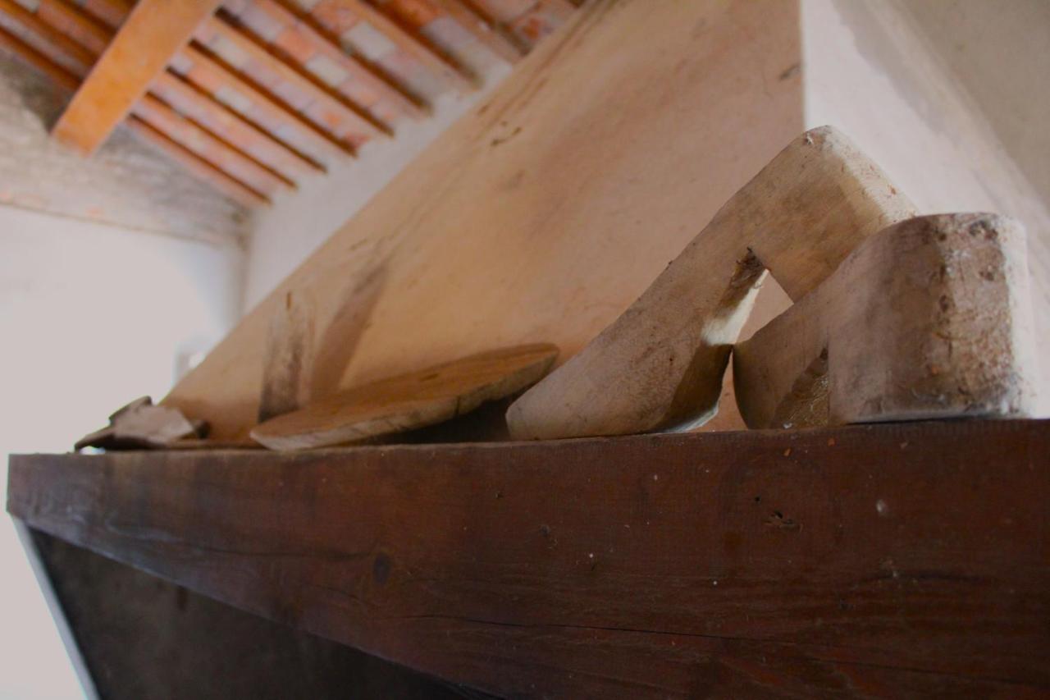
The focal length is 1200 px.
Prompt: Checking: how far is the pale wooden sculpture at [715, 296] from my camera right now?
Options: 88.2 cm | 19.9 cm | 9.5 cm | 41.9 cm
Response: 88.2 cm

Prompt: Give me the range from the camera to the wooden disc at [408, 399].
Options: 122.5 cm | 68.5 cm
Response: 122.5 cm

